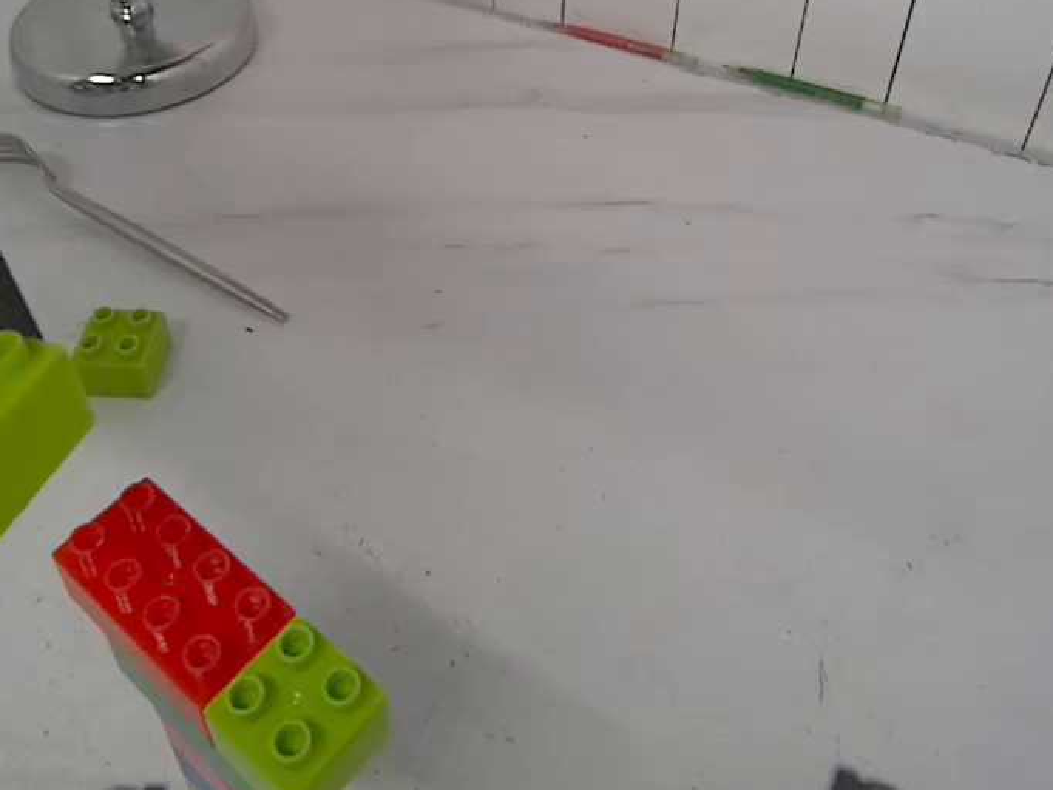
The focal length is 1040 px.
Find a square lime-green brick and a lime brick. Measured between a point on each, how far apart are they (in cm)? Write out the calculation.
Square lime-green brick: at (300, 716), depth ~ 24.7 cm
Lime brick: at (124, 343), depth ~ 43.7 cm
Gap in the image plane ~ 12.8 cm
Depth gap = 43.7 - 24.7 = 19.0 cm
Distance = sqrt(gap in the image plane**2 + depth gap**2) = sqrt(12.8**2 + 19.0**2) = 22.9 cm
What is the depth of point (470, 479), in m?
0.410
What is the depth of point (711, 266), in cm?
49.7
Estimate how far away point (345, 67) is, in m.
0.627
